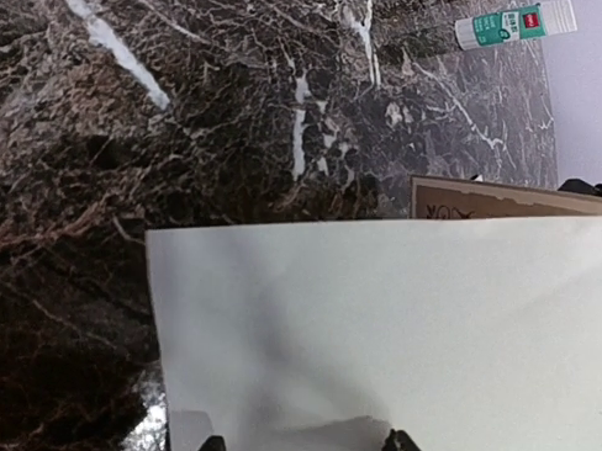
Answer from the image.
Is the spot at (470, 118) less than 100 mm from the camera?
no
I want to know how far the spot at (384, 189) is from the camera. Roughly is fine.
about 19 cm
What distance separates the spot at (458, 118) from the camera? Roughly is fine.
about 26 cm
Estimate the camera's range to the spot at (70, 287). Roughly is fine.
about 9 cm
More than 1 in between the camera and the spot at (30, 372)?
yes
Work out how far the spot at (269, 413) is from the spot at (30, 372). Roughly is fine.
about 6 cm
